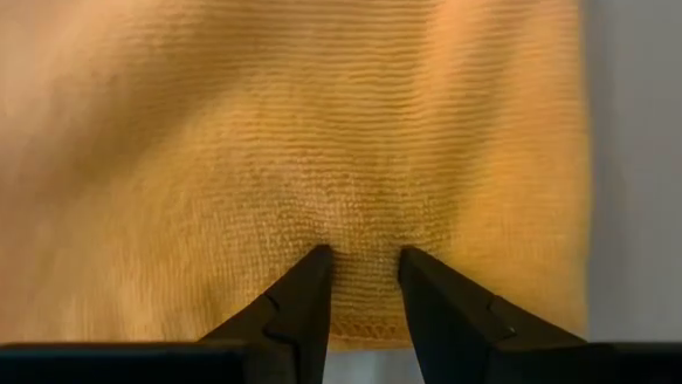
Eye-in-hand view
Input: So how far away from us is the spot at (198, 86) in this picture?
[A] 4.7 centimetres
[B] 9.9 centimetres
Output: B
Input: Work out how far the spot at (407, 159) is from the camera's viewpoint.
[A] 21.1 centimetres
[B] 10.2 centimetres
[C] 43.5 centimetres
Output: B
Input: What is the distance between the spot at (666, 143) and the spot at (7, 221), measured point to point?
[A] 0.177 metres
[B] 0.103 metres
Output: A
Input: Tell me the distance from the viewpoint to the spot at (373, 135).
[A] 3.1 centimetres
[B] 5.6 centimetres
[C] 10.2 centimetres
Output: C
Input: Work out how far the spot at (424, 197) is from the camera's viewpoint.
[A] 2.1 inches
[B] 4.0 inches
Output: B
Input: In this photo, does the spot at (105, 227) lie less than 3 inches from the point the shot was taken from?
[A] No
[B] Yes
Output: A
